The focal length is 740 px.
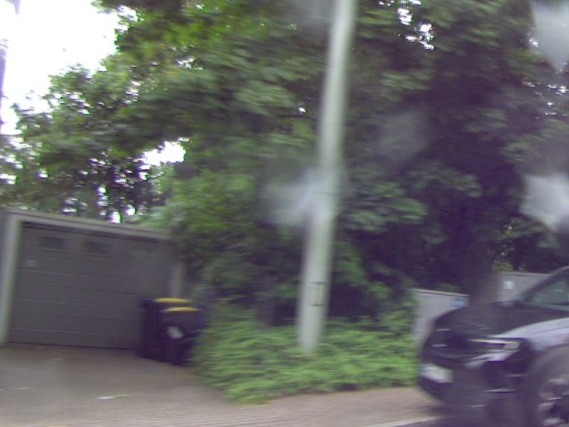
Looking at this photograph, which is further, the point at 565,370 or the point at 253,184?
the point at 253,184

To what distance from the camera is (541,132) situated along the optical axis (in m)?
9.44

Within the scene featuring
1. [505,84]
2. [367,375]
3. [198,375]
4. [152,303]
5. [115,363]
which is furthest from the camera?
[152,303]

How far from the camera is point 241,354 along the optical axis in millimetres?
9050

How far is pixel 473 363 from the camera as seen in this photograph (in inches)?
251

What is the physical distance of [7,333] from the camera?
14250 mm

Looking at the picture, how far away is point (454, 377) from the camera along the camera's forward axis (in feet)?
21.4

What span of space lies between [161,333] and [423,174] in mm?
5946

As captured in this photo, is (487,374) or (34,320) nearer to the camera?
(487,374)

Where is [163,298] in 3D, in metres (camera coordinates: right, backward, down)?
(-2.01, -13.41, 1.41)

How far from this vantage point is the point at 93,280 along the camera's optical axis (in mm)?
14668

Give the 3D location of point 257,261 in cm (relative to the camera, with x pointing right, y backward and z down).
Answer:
(-35, -1073, 65)

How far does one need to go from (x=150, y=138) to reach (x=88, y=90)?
33.7ft

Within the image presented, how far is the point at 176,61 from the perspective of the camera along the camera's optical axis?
8.85 metres

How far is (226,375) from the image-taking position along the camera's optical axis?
9.77m

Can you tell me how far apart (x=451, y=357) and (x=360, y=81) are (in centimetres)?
513

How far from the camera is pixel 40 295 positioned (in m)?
14.4

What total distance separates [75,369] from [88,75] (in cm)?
1334

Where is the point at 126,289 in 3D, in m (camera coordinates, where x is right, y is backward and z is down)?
(-2.85, -14.77, 1.38)

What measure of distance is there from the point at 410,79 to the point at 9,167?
666 inches

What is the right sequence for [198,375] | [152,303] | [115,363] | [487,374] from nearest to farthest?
[487,374] < [198,375] < [115,363] < [152,303]

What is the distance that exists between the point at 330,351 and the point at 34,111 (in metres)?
16.8
